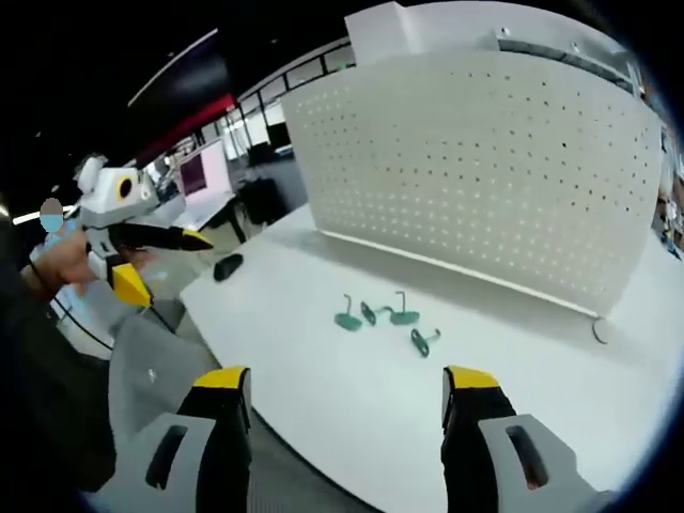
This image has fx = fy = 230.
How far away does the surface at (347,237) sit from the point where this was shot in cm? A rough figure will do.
Looks like 54 centimeters.
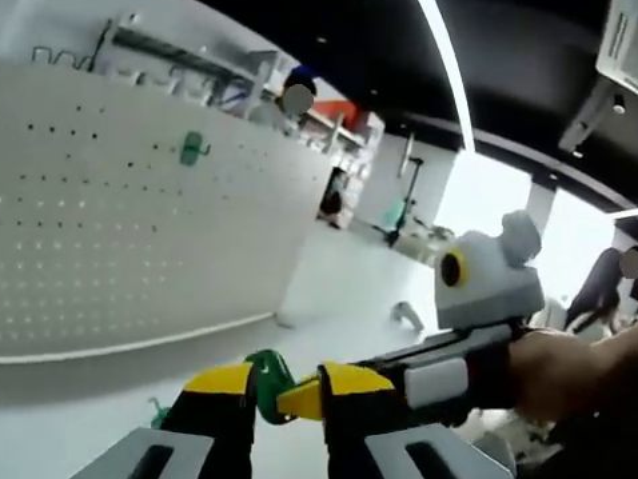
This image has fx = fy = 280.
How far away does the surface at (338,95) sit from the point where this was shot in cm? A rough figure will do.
Looks like 427 centimeters.
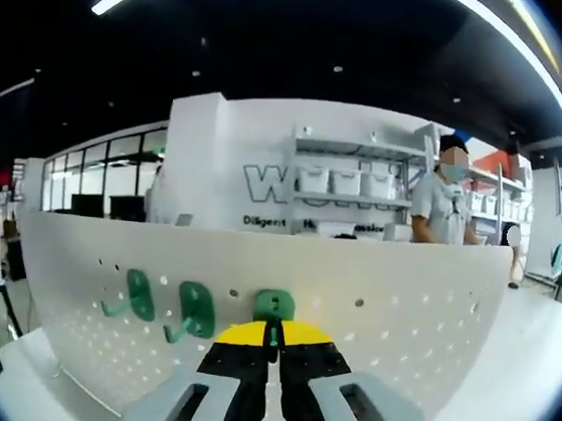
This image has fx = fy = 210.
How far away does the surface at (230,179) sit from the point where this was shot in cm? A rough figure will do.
Looks like 266 centimeters.
